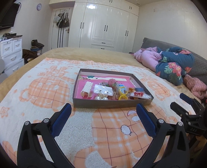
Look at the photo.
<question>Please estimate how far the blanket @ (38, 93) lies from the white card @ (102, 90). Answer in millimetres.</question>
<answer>246</answer>
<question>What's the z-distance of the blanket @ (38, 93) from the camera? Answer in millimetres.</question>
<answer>227</answer>
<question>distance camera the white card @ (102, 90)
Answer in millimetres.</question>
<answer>264</answer>
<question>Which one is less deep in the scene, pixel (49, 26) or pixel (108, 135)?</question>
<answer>pixel (108, 135)</answer>
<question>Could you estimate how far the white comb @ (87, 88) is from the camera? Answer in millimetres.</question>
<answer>255</answer>
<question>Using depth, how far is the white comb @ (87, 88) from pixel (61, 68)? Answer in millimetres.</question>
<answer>310</answer>
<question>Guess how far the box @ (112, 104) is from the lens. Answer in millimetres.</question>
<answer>238</answer>
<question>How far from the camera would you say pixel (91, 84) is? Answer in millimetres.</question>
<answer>285</answer>
